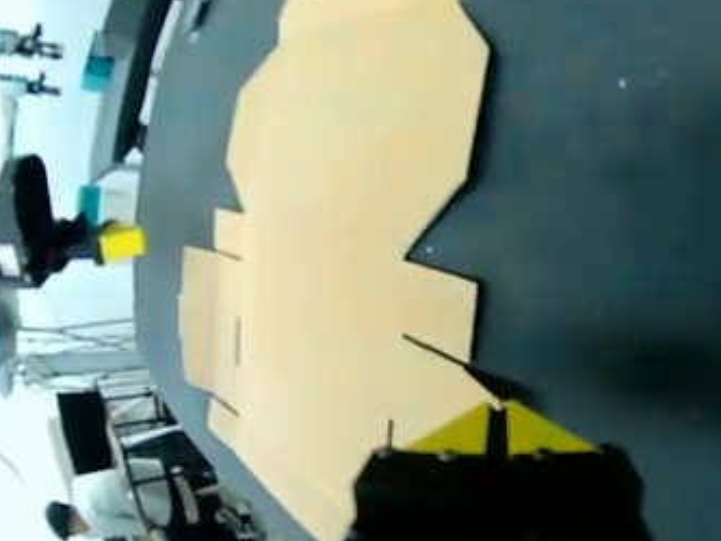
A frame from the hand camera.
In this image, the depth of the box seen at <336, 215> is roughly 10.5in.
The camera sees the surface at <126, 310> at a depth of 110.9in.
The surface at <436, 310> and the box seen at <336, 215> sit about 3.7in from each other.
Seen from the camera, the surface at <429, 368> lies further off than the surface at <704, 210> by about 3.7in.
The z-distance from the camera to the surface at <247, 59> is 15.7in.
